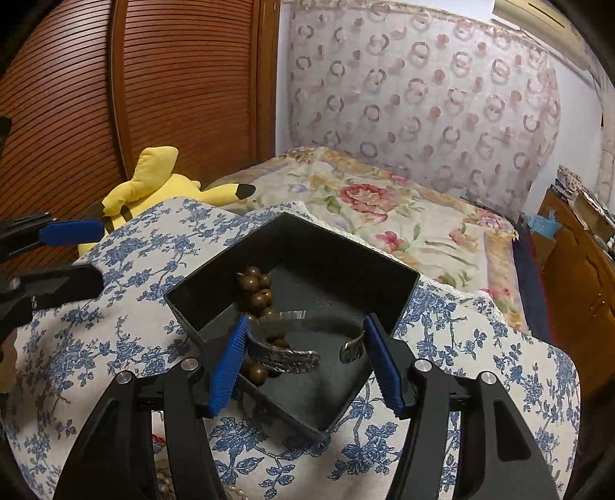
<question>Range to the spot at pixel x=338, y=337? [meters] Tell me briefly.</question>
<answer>Along the camera's viewing axis, the spot at pixel x=338, y=337 is 0.179m out.</answer>
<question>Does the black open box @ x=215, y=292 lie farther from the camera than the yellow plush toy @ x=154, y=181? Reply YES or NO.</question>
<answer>NO</answer>
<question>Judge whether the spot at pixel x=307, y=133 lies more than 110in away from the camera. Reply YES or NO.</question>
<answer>NO</answer>
